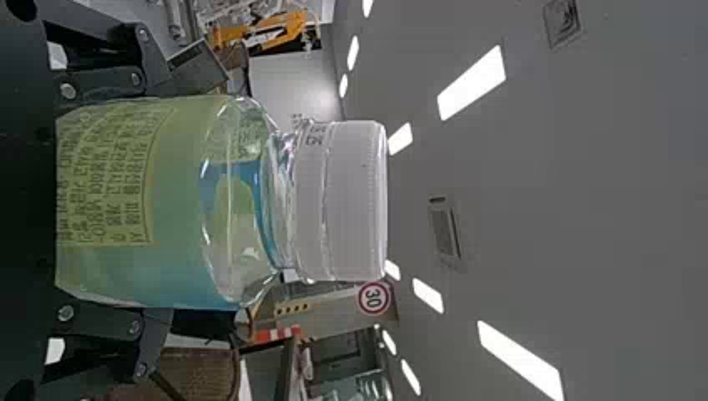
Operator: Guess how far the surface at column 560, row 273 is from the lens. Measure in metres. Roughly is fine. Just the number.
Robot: 2.4
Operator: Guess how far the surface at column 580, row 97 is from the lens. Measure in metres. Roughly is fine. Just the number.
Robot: 2.0
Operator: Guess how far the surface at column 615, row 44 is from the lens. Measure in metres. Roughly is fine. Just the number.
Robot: 1.7
